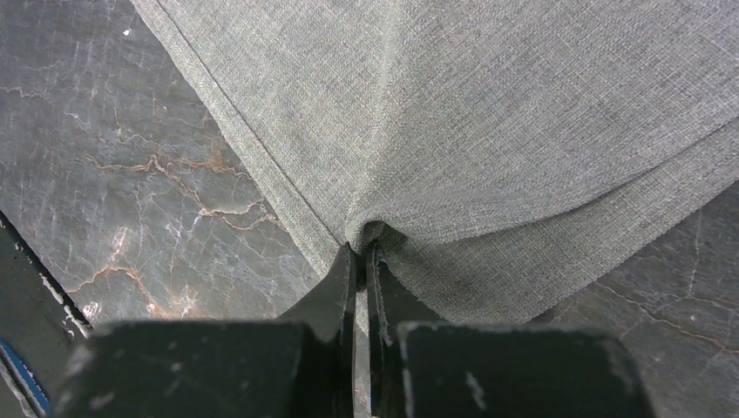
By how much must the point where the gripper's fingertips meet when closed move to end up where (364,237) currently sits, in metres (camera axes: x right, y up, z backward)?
(0.000, 0.006, 0.000)

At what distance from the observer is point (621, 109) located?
0.127 m

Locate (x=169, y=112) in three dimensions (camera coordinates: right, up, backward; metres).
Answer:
(-0.109, 0.054, -0.206)

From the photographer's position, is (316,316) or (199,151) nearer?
(316,316)

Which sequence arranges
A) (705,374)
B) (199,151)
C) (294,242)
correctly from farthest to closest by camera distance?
(199,151) > (294,242) > (705,374)

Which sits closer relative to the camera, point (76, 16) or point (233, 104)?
point (233, 104)

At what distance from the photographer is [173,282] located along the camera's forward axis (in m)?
0.203

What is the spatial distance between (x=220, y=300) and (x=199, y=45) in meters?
0.133

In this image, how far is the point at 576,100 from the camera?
5.18 inches

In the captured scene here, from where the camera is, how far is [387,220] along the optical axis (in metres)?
0.148

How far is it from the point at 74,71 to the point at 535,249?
11.31 inches

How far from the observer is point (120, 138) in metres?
0.221

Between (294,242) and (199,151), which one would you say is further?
(199,151)

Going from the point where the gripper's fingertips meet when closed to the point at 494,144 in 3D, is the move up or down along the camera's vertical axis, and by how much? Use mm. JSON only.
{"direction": "up", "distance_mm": 42}

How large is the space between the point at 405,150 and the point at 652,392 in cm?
11.8

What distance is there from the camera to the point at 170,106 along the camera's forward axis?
0.206 meters

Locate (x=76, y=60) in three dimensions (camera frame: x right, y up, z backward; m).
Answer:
(-0.186, 0.096, -0.238)

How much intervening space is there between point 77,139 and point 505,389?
289 mm

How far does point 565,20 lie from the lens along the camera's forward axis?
0.435 feet

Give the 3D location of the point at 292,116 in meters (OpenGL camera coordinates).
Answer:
(-0.035, 0.044, -0.175)

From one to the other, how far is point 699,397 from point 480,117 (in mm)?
115

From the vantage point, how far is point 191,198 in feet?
0.654

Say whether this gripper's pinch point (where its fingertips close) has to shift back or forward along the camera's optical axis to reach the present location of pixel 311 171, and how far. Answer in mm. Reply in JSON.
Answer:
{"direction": "forward", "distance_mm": 21}

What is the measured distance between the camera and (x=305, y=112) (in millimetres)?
172

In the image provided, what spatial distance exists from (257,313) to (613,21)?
7.36 inches

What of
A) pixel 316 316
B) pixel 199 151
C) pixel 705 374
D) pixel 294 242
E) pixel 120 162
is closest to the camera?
pixel 316 316

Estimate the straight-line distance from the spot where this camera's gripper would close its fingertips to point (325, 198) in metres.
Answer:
0.033
